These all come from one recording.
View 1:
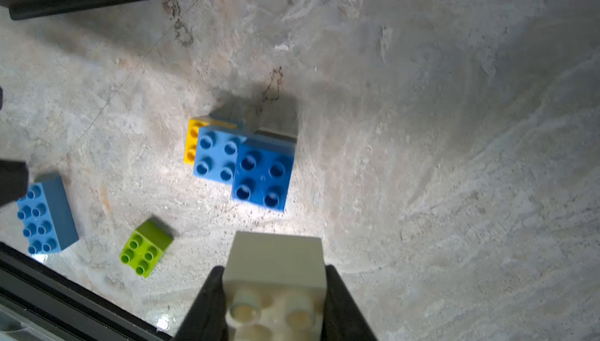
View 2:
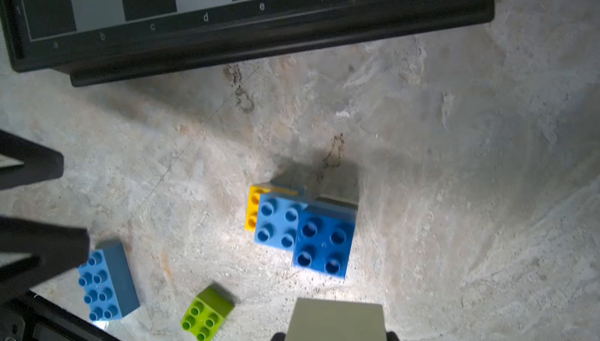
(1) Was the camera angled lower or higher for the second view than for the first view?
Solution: higher
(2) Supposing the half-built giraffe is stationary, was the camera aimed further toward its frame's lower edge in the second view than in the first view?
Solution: no
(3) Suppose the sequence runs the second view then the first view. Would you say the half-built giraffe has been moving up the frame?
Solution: yes
